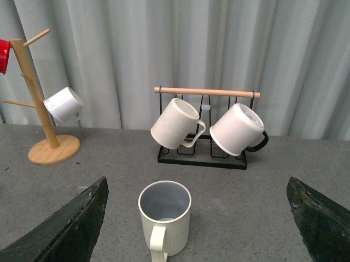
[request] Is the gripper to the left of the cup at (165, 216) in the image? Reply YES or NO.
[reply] NO.
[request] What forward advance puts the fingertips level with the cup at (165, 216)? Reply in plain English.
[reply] Moving straight along its axis, the tool tip reaches the level of the cup at (165, 216) after 8.0 inches.
